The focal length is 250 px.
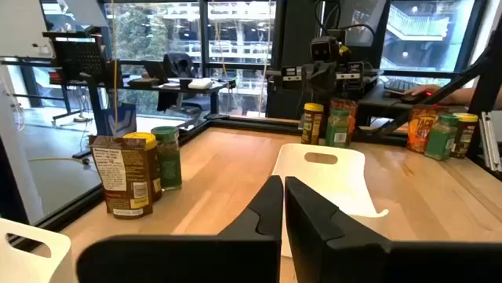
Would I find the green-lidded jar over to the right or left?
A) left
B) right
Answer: A) left
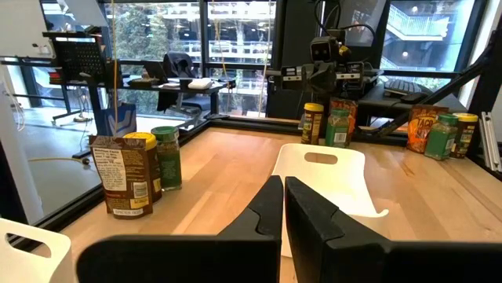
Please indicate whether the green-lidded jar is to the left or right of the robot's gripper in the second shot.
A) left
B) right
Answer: A) left
